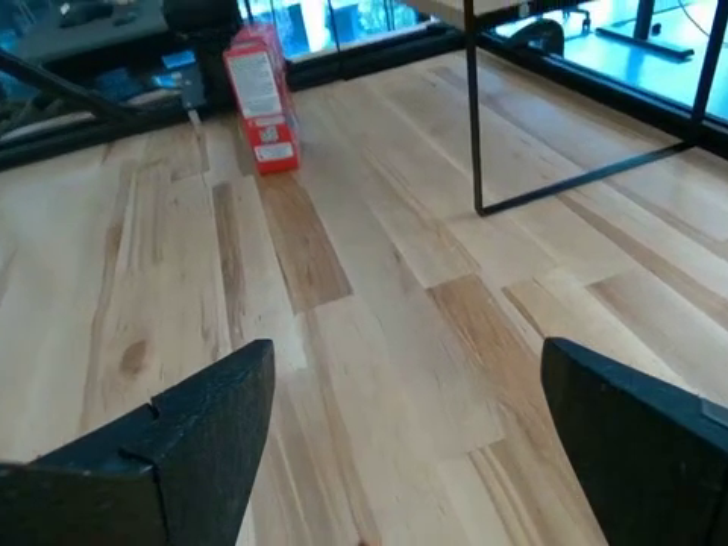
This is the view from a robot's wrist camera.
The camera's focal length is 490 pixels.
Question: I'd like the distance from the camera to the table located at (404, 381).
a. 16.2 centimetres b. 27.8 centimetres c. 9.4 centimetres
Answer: b

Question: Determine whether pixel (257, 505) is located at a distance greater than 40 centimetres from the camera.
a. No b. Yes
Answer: a

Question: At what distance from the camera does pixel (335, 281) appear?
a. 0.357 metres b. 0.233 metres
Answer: a

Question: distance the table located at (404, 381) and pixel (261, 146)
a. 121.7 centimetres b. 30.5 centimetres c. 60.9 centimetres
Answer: b

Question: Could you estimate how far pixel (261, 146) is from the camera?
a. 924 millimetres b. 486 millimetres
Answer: b

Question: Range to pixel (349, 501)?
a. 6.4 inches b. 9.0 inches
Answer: b

